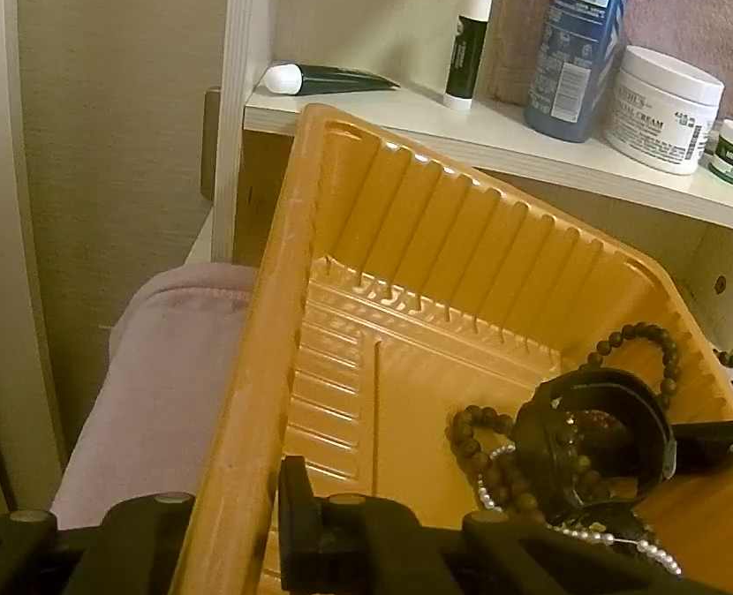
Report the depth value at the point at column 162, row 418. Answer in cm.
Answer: 20.5 cm.
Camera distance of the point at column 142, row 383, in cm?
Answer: 21.8 cm.
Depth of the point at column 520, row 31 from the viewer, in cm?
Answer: 32.2 cm.
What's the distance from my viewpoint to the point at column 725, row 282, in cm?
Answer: 36.6 cm.
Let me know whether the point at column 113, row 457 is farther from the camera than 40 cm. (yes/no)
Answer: No.
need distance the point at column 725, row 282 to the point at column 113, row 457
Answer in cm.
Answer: 39.3 cm.
